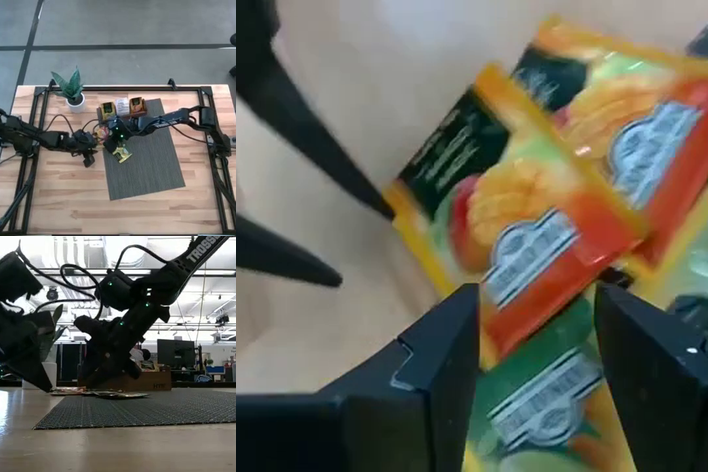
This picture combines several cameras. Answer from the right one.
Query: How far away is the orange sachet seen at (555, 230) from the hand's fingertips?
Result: 2.4 centimetres
